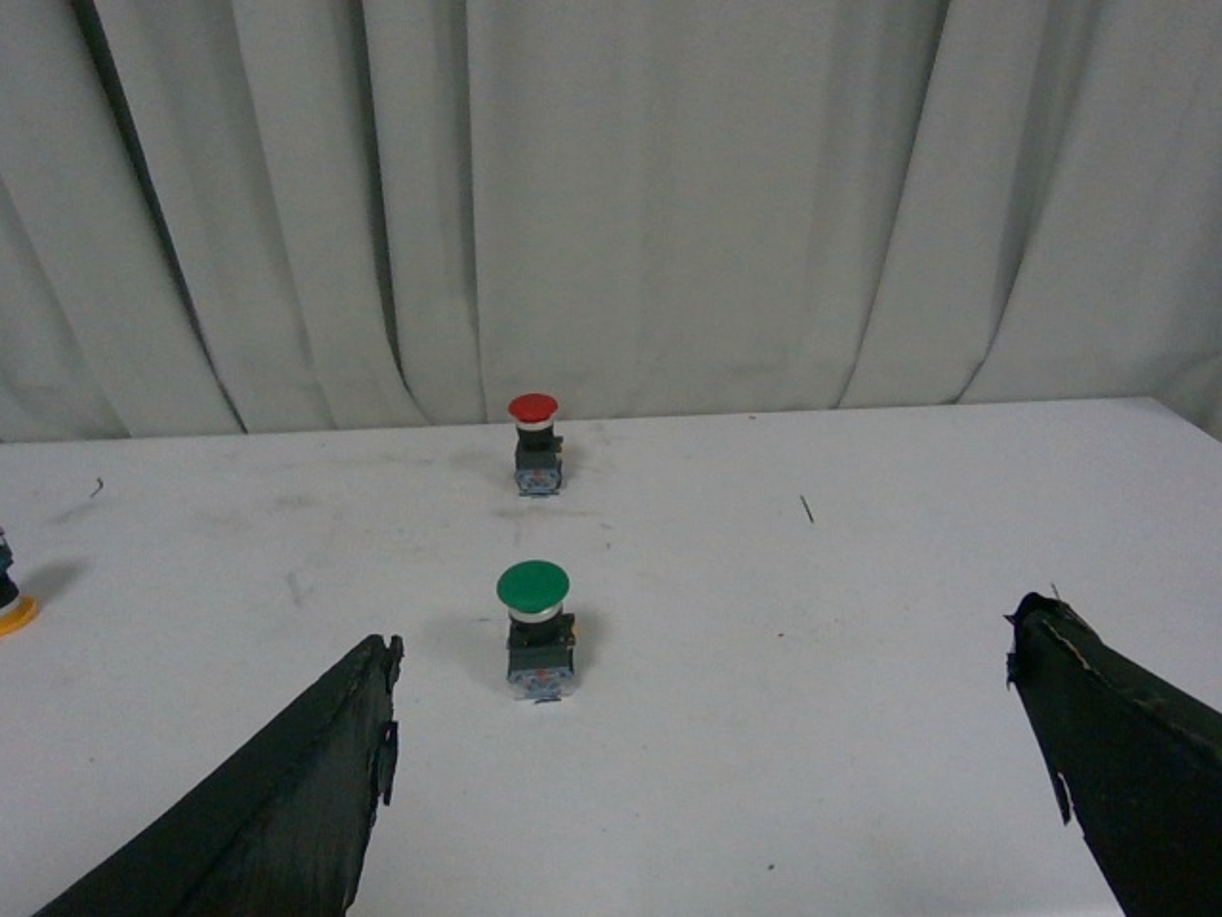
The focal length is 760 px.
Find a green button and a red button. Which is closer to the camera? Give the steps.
Green button: at (531, 587), depth ≈ 39.5 cm
Red button: at (531, 409), depth ≈ 57.8 cm
Depths: 39.5 < 57.8
Closer: green button
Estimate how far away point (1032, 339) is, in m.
0.671
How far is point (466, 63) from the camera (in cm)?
53.1
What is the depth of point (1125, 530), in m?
0.552
